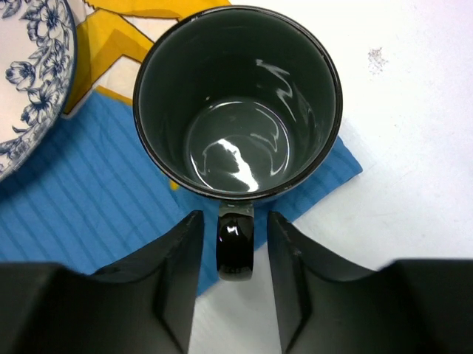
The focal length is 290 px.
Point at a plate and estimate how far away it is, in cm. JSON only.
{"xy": [38, 40], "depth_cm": 21.6}
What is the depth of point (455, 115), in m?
0.21
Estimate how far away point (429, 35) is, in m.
0.22
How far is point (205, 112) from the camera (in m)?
0.20
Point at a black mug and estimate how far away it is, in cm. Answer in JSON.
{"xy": [237, 96], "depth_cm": 19.2}
